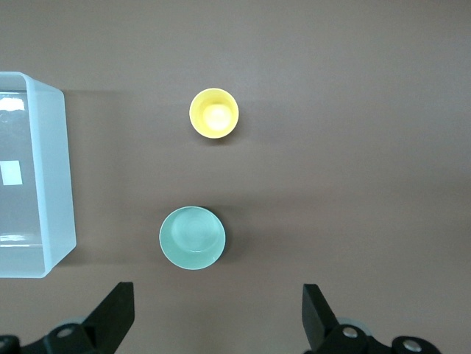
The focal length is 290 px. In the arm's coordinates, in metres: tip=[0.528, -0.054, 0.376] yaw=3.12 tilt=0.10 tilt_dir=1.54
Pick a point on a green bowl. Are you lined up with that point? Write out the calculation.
Green bowl: at (192, 237)
Spot straight below the gripper: (232, 175)
Gap right in the image ≈ -0.082 m
Gap up in the image ≈ -0.124 m
Image right, in the arm's axes = (cos(yaw), sin(yaw)) = (cos(3.12), sin(3.12)) = (-1.000, 0.022)
Image up, in the arm's axes = (-sin(yaw), cos(yaw)) = (-0.022, -1.000)
Move = gap right · image right + gap up · image up = -0.082 · (-1.000, 0.022) + (-0.124) · (-0.022, -1.000) = (0.085, 0.122) m
Goal = tip + move = (0.528, -0.054) + (0.085, 0.122) = (0.613, 0.068) m
Length of the move = √(0.085² + 0.122²) = 0.149 m
Lined up (within 0.02 m)? 0.149 ≥ 0.02, so no
